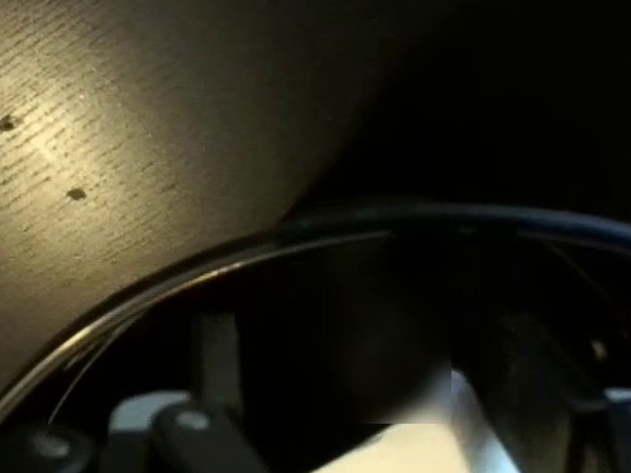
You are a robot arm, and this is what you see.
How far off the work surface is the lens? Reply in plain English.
It's 18.2 inches up.

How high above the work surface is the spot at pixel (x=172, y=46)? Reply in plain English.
It's 0.0 inches up.

